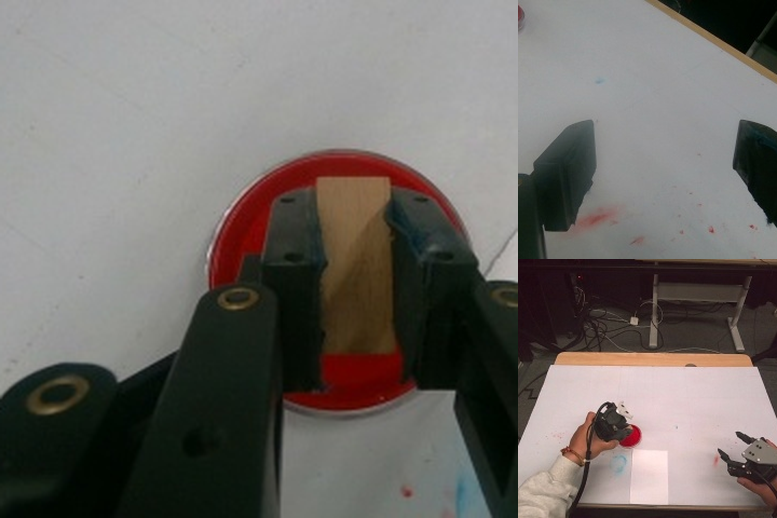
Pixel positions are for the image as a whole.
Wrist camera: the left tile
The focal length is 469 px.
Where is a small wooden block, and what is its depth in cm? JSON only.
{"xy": [357, 264], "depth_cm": 10.0}
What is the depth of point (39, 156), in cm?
16.4
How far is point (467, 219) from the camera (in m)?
0.150
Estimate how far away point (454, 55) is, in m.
0.162
